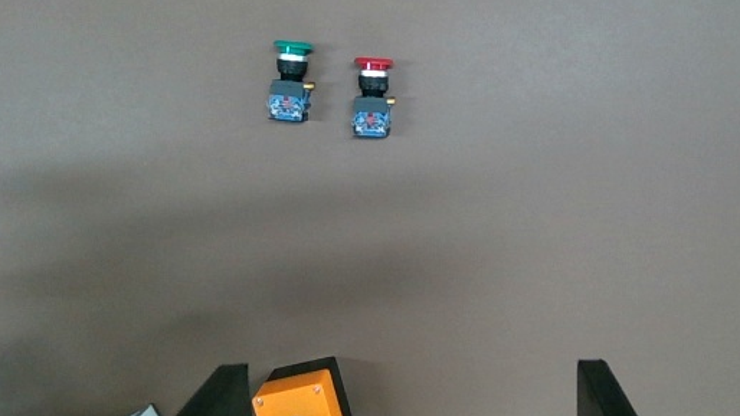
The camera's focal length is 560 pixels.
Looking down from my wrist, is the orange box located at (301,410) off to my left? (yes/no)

yes

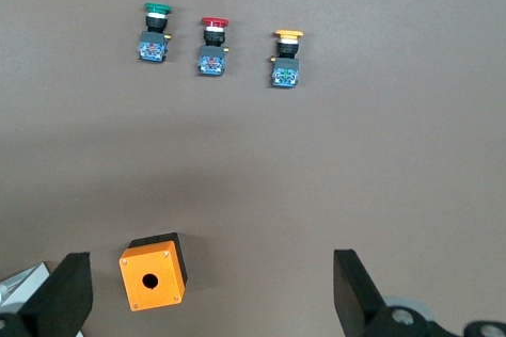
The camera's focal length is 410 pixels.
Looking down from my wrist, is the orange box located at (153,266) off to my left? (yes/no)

yes

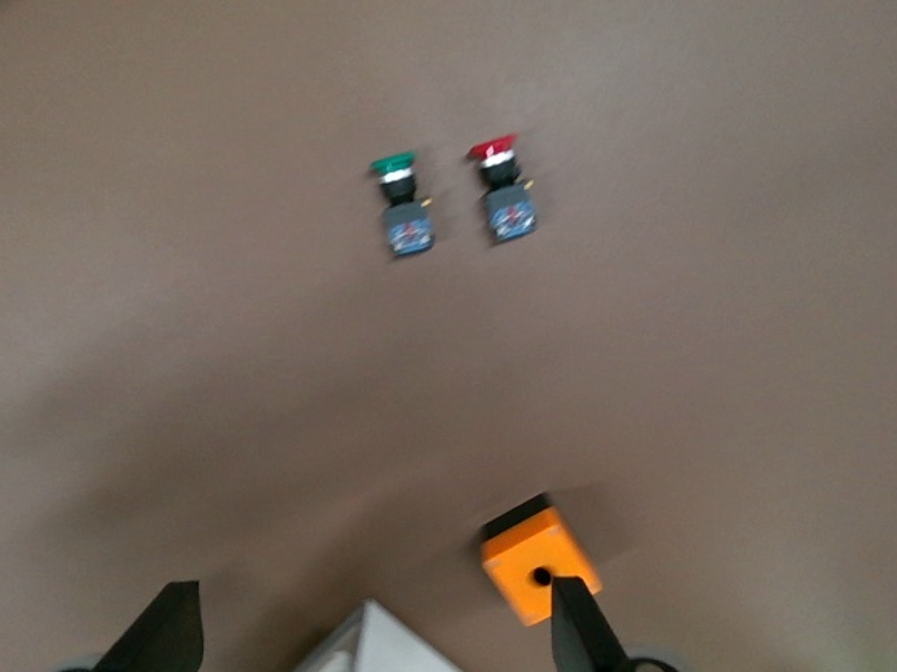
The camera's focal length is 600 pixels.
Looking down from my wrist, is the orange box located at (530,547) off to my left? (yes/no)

no

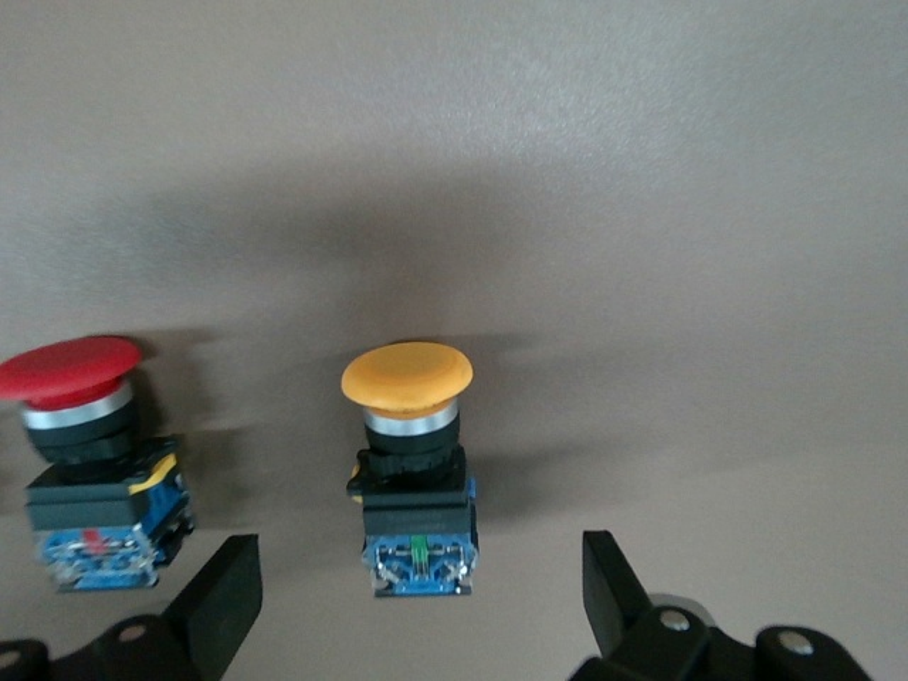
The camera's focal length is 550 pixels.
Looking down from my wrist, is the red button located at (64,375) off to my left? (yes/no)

yes

